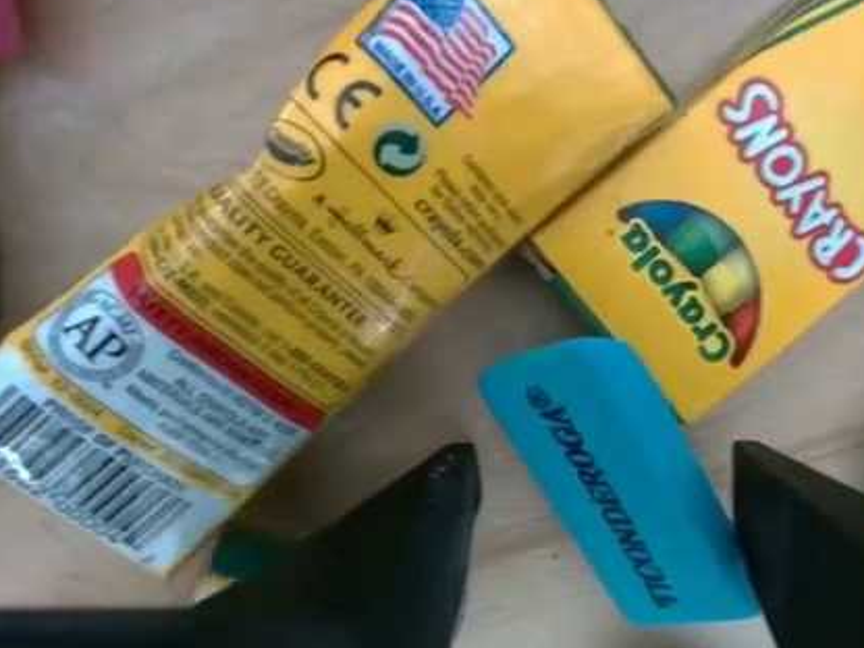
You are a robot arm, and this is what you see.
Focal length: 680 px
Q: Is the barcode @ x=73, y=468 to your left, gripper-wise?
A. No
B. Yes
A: B.
